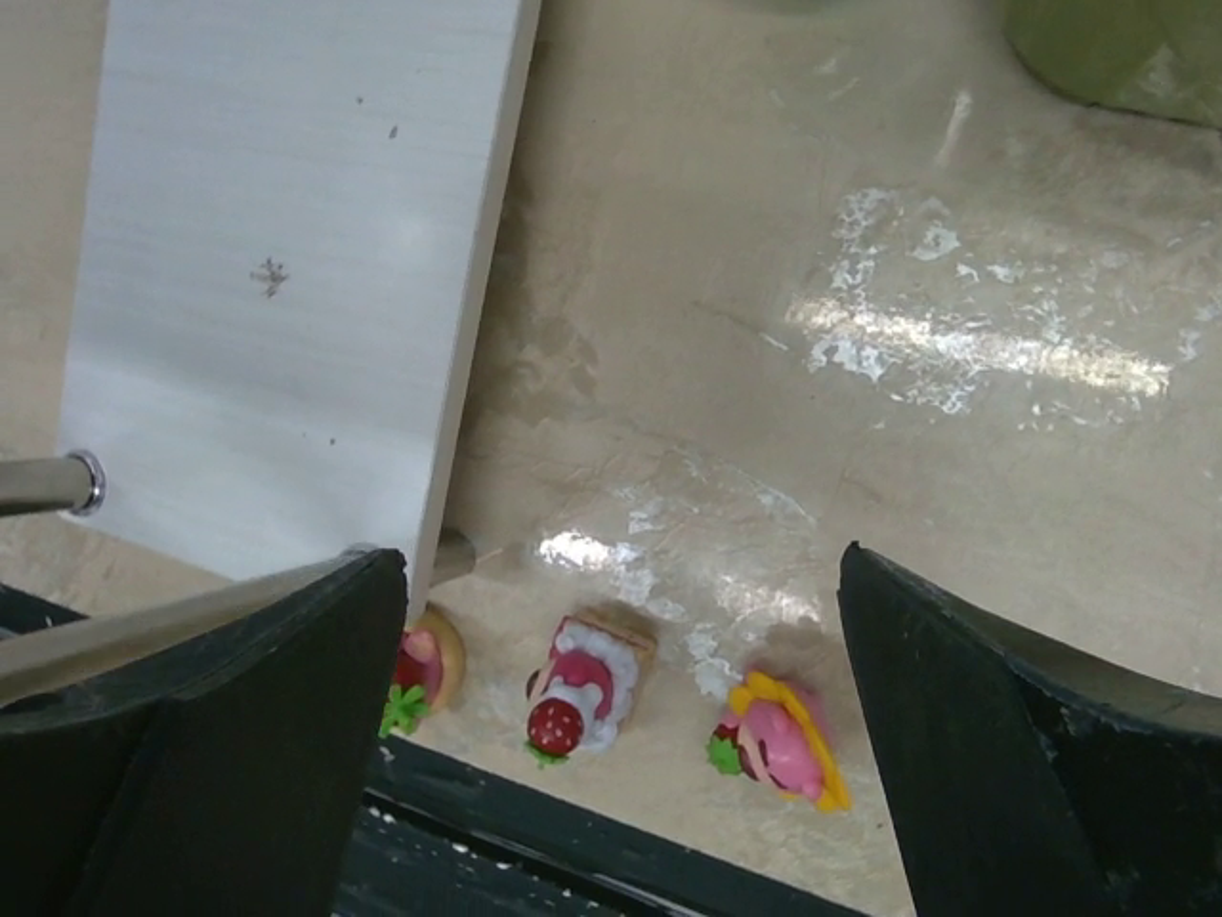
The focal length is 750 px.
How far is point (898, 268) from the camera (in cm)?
29.6
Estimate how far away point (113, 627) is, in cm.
19.3
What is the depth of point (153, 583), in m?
0.420
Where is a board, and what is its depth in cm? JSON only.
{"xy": [298, 170], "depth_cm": 30.2}
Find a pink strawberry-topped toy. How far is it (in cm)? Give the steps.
Location: (583, 696)
Opposite edges: (533, 672), (628, 714)
Span in pixels = √((628 − 533)² + (714 − 672)²) = 104 px
Real span ≈ 4.3 cm
Distance = focal length × real span ÷ span in pixels = 750 × 4.3 ÷ 104 = 31.0 cm
